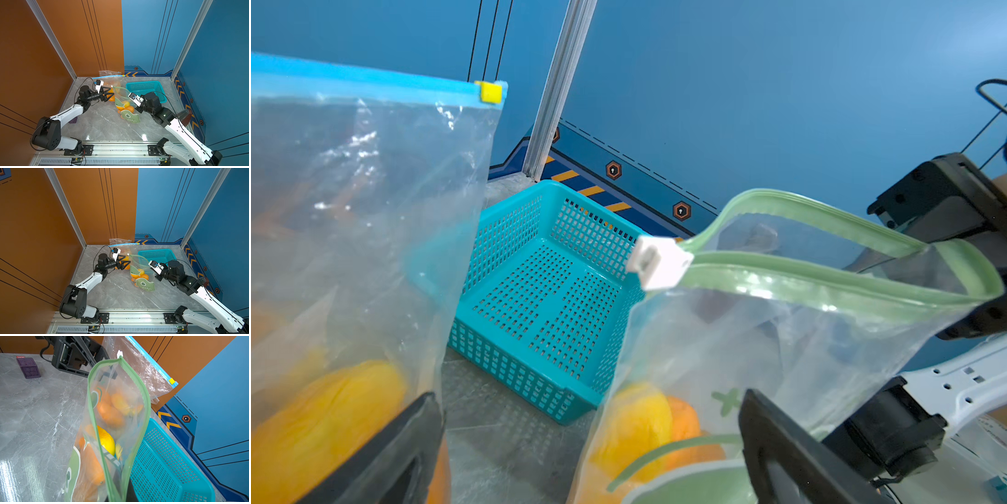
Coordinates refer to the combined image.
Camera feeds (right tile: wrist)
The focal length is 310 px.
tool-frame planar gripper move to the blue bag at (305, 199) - Left by 97 mm, up by 50 mm
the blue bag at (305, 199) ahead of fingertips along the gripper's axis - 35 mm
